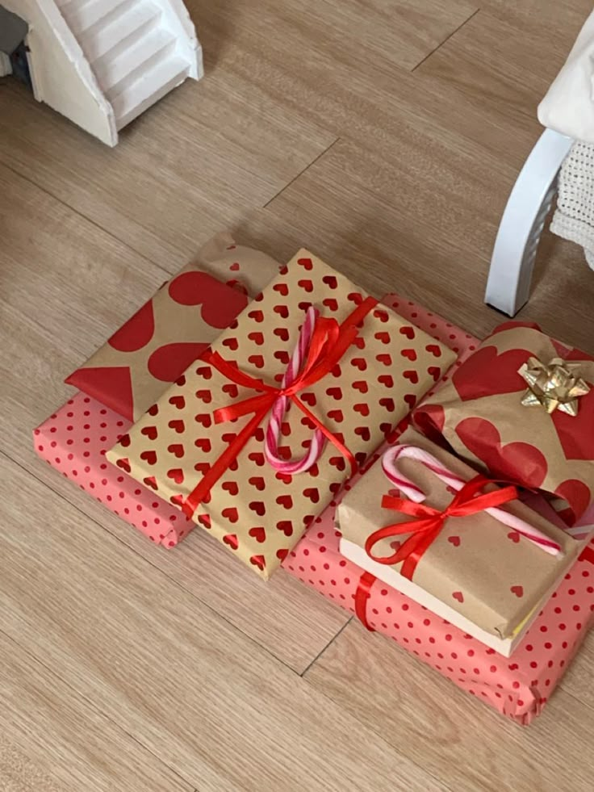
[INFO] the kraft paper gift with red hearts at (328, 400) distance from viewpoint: 131.8 centimetres
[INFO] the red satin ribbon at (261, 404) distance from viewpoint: 130.6 centimetres
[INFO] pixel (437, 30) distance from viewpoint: 171.3 centimetres
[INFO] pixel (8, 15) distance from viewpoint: 151.2 centimetres
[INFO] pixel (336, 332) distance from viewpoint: 132.6 centimetres
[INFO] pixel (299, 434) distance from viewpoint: 130.4 centimetres
